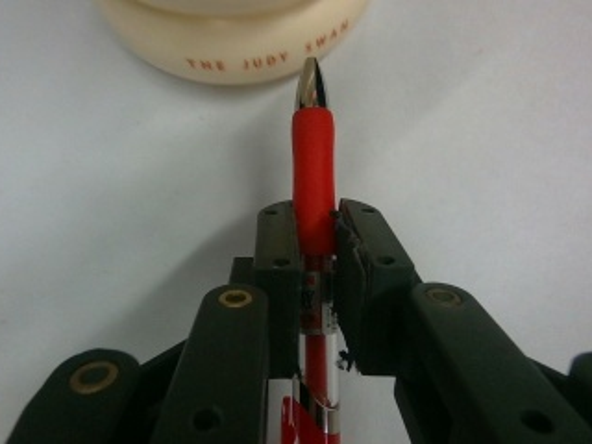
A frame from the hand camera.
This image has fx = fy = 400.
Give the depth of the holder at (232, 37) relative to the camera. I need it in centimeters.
11.7 centimeters or so.

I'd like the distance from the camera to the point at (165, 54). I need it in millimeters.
Around 124 millimeters.

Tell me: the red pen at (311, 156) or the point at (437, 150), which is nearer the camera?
The red pen at (311, 156) sits closer.

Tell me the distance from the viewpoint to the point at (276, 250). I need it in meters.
The camera is 0.079 meters from the point at (276, 250).

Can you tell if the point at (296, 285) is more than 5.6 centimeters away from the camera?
Yes

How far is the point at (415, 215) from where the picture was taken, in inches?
Roughly 5.4 inches.

